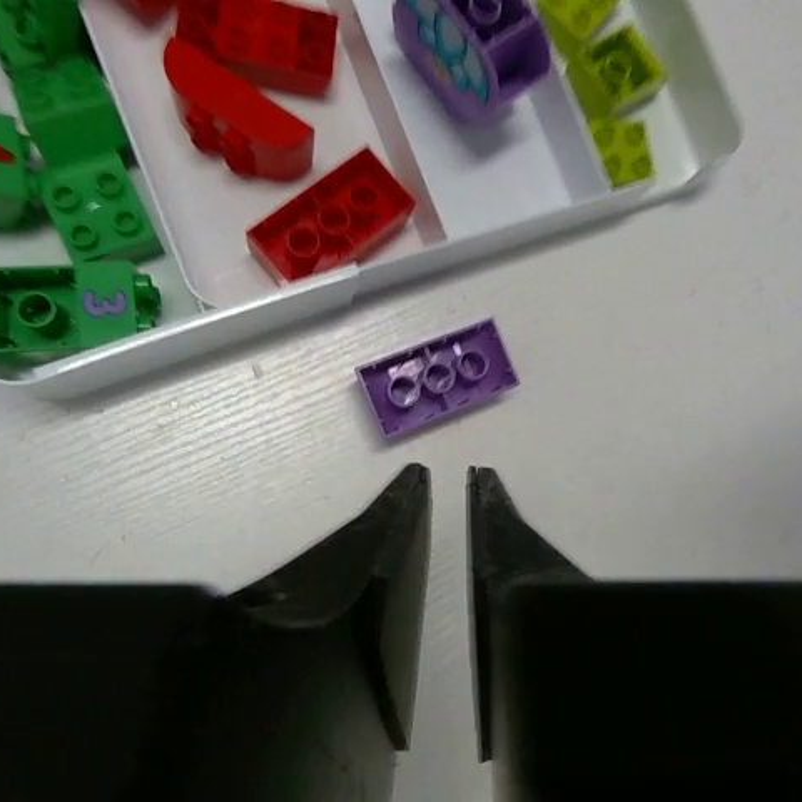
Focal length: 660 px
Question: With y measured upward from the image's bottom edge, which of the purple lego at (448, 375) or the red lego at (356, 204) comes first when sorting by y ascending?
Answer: the purple lego

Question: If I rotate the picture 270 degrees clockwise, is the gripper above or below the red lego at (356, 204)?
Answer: above

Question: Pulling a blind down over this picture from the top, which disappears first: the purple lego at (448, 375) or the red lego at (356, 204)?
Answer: the red lego

